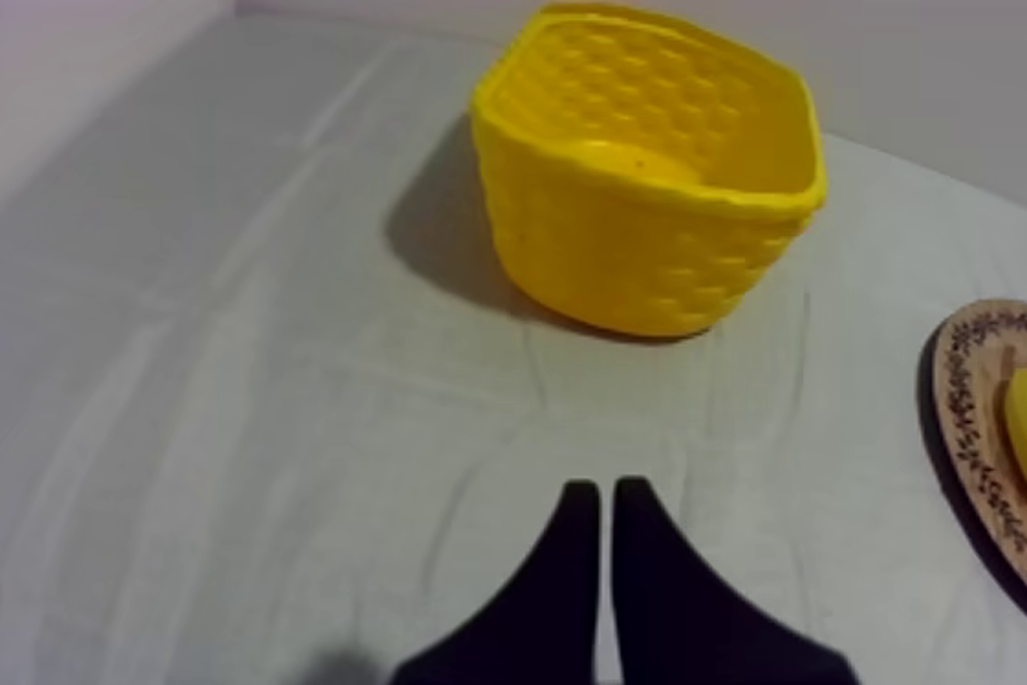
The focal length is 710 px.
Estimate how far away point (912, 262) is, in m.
0.543
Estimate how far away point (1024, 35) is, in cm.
57.4
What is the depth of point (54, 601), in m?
0.214
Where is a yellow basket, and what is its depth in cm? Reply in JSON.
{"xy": [625, 257], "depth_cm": 34.8}
